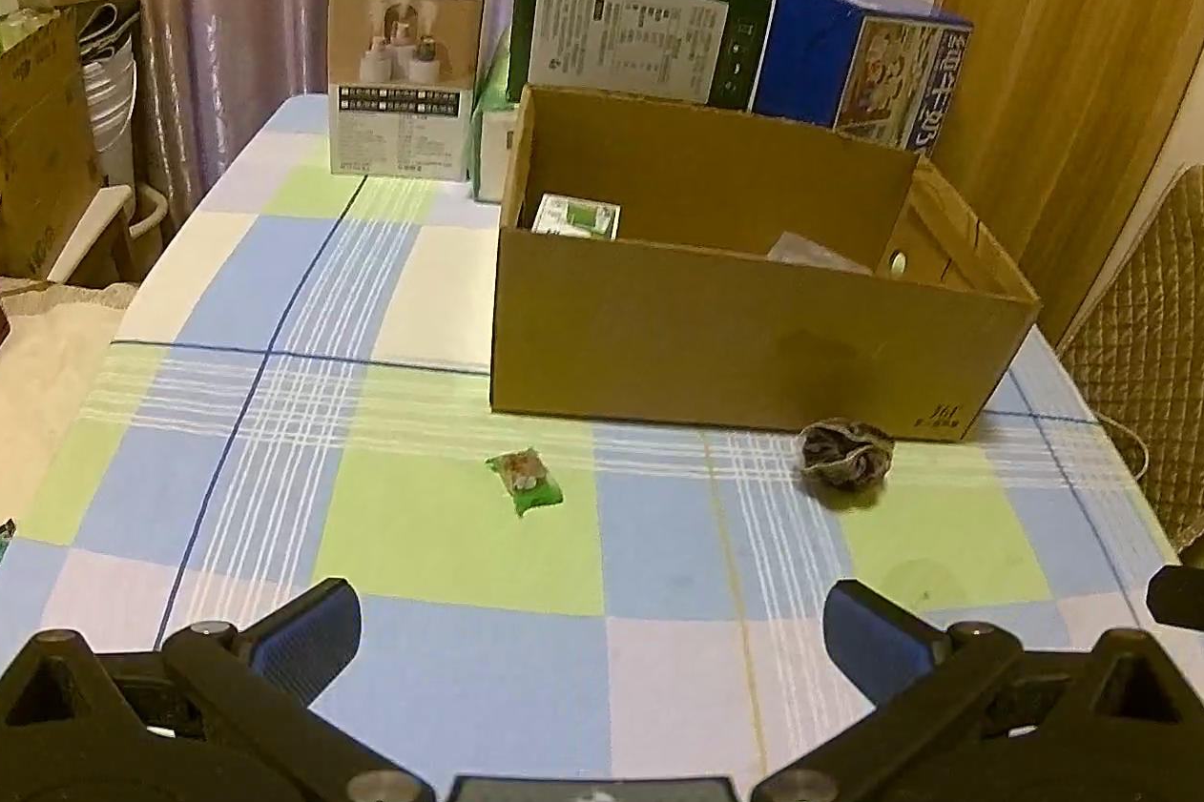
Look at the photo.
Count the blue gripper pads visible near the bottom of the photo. There are two blue gripper pads.
Check whether the dark scrunchie at pixel (847, 454) measures more than 100 millimeters from side to side. Answer yes or no. No.
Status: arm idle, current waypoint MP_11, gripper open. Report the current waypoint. MP_11
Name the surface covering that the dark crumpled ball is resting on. A checked tablecloth
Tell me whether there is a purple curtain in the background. Yes, there is a purple curtain in the background.
